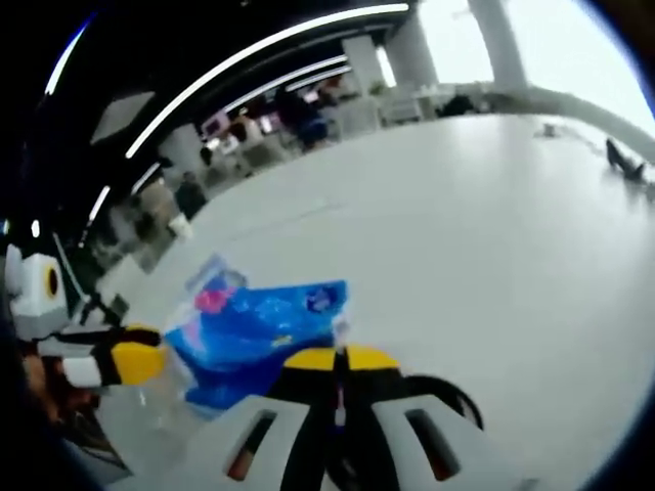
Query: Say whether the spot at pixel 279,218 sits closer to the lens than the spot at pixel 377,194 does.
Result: No.
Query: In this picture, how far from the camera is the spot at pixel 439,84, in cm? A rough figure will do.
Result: 268 centimetres.
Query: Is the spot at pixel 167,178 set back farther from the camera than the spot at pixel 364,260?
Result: Yes.
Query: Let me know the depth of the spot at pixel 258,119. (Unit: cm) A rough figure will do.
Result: 266 centimetres.
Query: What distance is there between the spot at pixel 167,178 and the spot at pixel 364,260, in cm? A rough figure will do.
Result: 376 centimetres.
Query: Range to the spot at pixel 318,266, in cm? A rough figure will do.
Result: 29 centimetres.
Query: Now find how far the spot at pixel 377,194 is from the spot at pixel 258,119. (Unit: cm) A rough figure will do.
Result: 318 centimetres.
